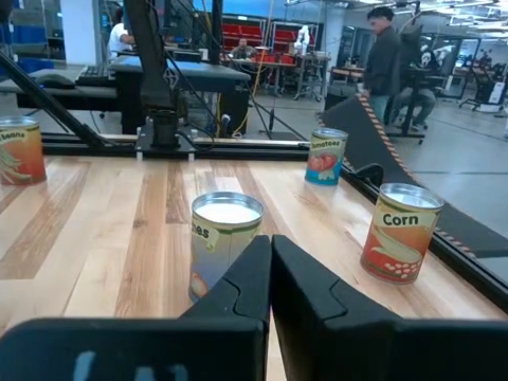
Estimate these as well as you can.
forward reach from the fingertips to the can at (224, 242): 168 millimeters
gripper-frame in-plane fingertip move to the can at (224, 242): left by 22 millimeters, down by 91 millimeters
